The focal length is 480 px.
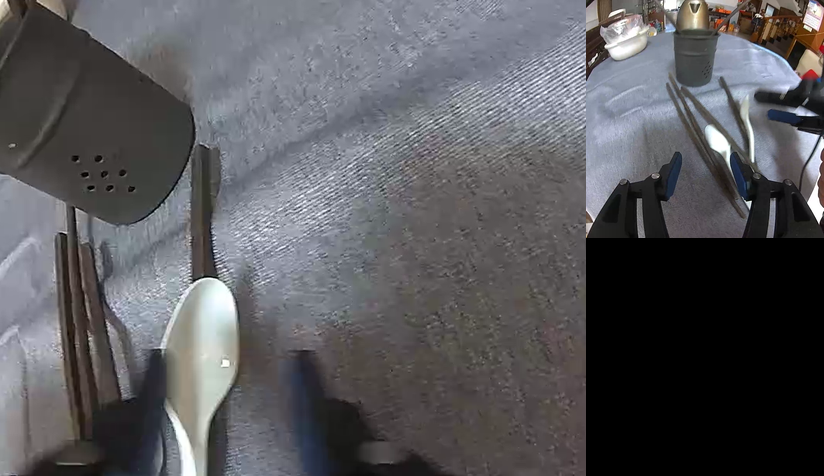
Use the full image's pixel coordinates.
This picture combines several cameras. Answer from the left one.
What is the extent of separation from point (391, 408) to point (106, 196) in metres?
0.148

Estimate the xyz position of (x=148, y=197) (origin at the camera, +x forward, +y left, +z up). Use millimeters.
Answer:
(210, 66, 19)

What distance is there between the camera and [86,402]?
200 millimetres

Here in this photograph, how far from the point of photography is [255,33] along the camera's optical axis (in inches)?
8.82

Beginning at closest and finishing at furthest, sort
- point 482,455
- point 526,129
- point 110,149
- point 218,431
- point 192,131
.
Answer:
point 482,455 < point 526,129 < point 218,431 < point 110,149 < point 192,131

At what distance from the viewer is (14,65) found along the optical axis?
0.144m

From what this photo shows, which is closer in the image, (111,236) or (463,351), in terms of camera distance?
(463,351)

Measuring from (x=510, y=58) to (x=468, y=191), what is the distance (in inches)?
2.01

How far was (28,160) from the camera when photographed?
16.9 centimetres

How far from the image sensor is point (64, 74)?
0.162m

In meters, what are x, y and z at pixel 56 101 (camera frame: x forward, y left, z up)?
(0.162, 0.090, 0.053)

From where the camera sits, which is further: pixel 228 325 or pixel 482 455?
pixel 228 325

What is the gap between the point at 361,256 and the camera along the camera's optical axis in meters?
0.152

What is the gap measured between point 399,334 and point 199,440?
7.6 centimetres

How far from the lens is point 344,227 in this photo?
0.159m

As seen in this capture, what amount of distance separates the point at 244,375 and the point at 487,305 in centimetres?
8.5

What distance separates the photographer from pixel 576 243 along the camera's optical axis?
0.379ft
